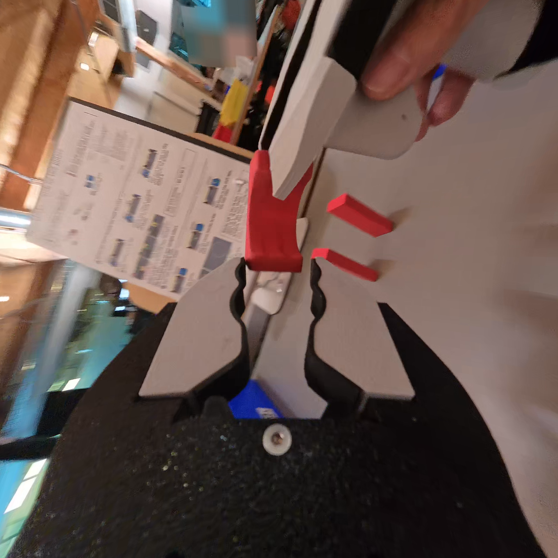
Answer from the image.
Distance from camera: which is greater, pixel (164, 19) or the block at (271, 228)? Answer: pixel (164, 19)
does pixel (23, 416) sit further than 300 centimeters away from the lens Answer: yes
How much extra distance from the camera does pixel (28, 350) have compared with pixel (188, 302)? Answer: 471.2 centimeters
